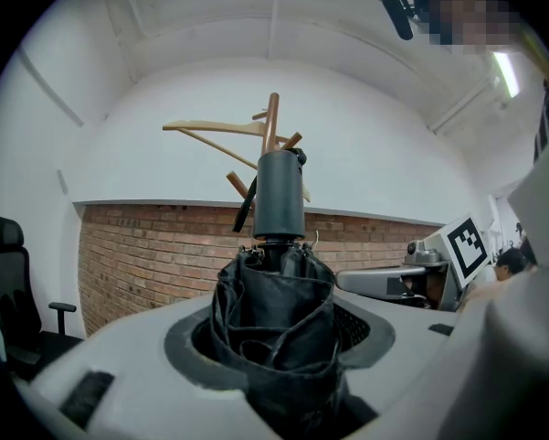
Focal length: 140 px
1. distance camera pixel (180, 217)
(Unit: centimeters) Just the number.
70.0
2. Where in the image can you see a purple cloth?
No purple cloth in view.
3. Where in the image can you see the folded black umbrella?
(276, 310)
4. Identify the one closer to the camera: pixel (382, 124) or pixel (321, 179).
pixel (321, 179)
